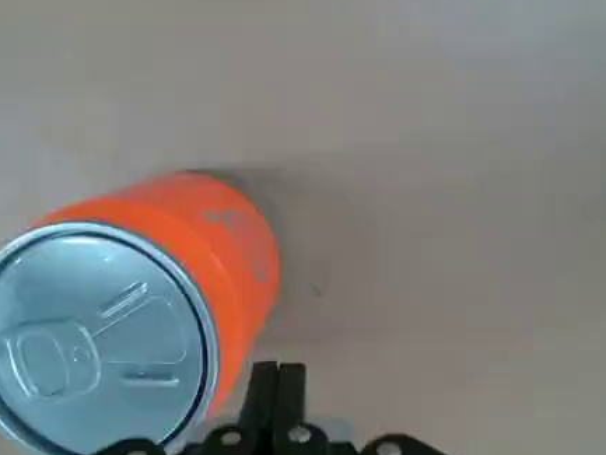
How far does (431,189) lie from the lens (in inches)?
19.66

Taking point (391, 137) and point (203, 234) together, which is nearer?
point (203, 234)

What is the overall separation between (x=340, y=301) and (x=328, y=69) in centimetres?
22.1

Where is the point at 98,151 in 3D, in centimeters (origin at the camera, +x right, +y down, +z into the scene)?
(-19.9, -7.4, 52.5)

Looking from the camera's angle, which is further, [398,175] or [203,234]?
[398,175]

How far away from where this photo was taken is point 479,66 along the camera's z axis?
1.553 feet

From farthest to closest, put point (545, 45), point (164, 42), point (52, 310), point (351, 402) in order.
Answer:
point (351, 402)
point (164, 42)
point (545, 45)
point (52, 310)

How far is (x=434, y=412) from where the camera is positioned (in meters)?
0.543

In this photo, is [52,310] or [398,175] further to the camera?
[398,175]

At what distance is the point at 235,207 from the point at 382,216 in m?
0.140

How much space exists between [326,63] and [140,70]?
17.6 centimetres

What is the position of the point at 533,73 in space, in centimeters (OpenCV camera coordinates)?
(20.6, -13.7, 47.0)

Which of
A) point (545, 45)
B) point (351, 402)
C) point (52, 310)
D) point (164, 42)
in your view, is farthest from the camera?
point (351, 402)

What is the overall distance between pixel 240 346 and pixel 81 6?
0.357m

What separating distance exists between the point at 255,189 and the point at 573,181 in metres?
0.292

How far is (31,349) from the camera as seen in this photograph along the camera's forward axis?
1.128 ft

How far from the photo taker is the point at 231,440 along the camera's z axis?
4.49 inches

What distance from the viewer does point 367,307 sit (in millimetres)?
528

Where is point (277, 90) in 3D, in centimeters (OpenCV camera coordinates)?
(-2.3, -12.7, 49.6)

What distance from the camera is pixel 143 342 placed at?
334 mm

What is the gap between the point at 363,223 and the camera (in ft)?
1.681

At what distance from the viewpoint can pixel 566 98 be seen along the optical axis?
0.472m

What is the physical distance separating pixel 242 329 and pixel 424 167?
233mm
